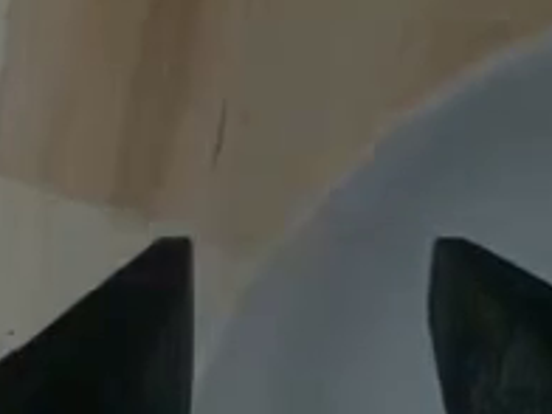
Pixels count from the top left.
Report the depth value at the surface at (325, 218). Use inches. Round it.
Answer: 5
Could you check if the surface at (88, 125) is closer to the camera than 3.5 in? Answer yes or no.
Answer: No
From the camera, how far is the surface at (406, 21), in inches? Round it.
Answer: 5
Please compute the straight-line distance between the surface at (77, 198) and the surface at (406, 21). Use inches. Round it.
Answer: 2
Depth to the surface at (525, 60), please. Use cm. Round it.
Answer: 12
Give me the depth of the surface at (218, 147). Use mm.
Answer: 139
